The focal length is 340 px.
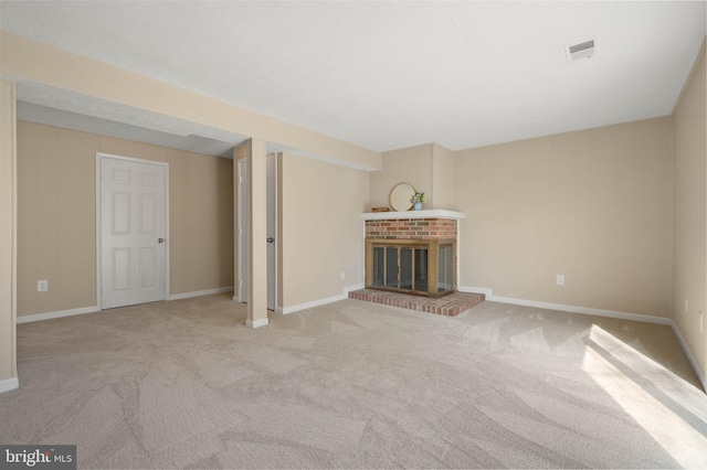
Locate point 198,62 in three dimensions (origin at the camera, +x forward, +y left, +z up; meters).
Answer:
(2.43, 1.12, 1.24)

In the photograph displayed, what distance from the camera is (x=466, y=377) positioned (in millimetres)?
2307

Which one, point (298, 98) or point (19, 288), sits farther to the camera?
point (19, 288)

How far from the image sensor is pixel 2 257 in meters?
2.11

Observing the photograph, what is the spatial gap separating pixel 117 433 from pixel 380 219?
13.1 feet

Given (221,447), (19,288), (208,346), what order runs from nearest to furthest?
(221,447) < (208,346) < (19,288)

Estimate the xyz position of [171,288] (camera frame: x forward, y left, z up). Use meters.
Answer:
(4.91, 2.64, -0.78)

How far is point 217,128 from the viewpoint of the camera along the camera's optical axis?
315 centimetres

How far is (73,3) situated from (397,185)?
393 centimetres

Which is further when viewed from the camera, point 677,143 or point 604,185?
point 604,185

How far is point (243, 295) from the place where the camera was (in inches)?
188

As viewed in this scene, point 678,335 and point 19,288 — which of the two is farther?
point 19,288

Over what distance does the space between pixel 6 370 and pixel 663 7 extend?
4399 millimetres

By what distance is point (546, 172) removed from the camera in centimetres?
432

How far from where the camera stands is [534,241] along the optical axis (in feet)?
14.5

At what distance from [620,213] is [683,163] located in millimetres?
953

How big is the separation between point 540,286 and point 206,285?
15.9ft

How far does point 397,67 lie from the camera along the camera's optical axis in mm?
2523

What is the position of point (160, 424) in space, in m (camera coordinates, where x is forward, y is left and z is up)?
(1.76, 1.00, -0.99)

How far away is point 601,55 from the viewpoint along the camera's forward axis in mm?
2346

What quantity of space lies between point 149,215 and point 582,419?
515cm

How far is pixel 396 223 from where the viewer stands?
498 cm

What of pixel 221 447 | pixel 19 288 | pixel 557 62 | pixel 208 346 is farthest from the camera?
pixel 19 288
